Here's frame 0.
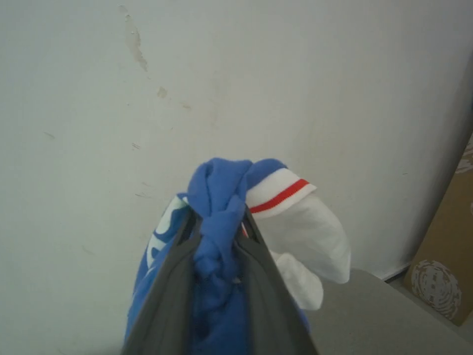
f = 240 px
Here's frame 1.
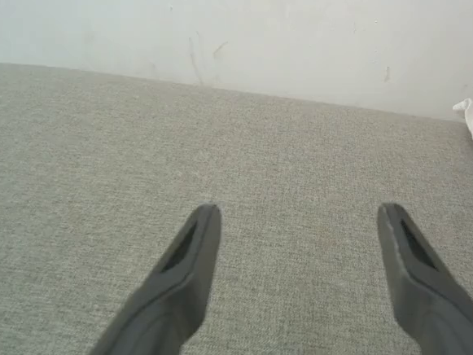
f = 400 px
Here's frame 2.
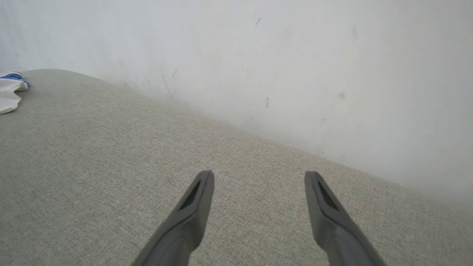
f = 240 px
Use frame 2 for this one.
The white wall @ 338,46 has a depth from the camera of 0.321 m.
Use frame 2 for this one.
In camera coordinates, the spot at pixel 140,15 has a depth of 0.528 m.
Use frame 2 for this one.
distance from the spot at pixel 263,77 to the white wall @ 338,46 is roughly 0.135 m
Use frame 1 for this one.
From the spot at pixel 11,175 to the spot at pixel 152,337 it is 0.252 m.
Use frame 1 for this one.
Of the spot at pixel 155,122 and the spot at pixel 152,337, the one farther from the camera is the spot at pixel 155,122.
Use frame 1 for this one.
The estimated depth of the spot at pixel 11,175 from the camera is 0.289 m.
